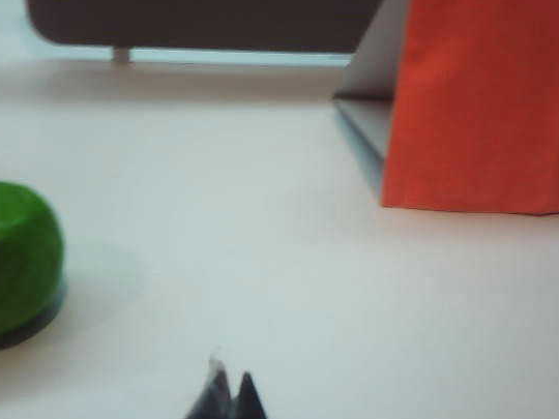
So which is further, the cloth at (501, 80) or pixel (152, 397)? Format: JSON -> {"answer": "cloth at (501, 80)"}
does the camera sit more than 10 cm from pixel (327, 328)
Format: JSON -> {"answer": true}
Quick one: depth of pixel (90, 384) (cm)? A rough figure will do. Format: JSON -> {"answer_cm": 24}
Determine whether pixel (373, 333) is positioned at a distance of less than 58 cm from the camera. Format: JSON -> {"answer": true}
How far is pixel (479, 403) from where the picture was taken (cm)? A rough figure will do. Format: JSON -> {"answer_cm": 26}
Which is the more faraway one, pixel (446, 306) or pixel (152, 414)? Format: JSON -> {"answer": "pixel (446, 306)"}
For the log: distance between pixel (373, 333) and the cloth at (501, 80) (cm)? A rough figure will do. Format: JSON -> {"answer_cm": 24}
